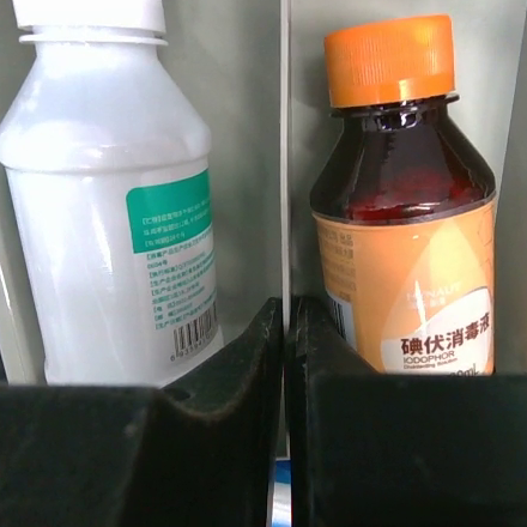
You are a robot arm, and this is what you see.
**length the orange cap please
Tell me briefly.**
About 2.9 cm, I think.

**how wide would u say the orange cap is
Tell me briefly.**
The orange cap: about 1.7 cm.

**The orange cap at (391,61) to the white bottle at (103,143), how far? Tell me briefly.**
approx 6.3 cm

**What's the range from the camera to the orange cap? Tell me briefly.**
10.2 cm or so.

